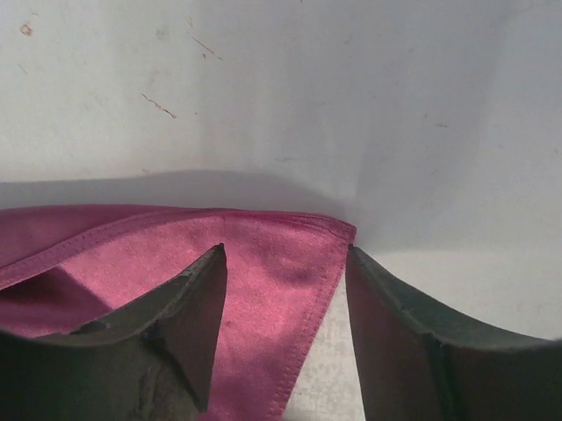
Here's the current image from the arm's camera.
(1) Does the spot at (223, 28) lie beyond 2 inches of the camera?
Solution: yes
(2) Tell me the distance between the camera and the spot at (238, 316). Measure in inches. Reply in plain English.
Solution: Around 6.7 inches.
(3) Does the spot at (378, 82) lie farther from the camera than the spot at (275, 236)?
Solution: no
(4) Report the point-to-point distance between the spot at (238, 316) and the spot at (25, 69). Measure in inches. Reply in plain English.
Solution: About 5.3 inches.
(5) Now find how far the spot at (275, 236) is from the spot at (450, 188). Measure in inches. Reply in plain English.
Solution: Somewhere around 2.8 inches.
